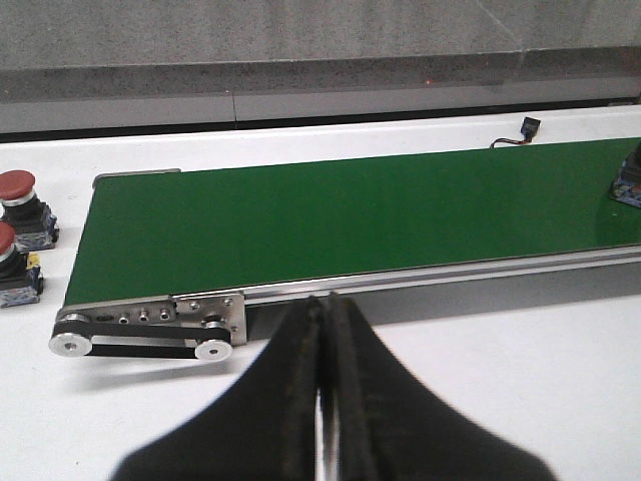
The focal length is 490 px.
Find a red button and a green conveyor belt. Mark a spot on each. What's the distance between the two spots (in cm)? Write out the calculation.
Red button: pixel (16, 182), depth ≈ 44.0 cm
Green conveyor belt: pixel (230, 227), depth ≈ 41.5 cm
Difference across the image ≈ 19.8 cm
Depth difference = 44.0 - 41.5 = 2.5 cm
Distance = √(difference across the image² + depth difference²) = √(19.8² + 2.5²) = 20.0 cm
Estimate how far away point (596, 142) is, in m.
0.518
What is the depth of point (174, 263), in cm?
38.4
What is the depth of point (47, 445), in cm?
34.8
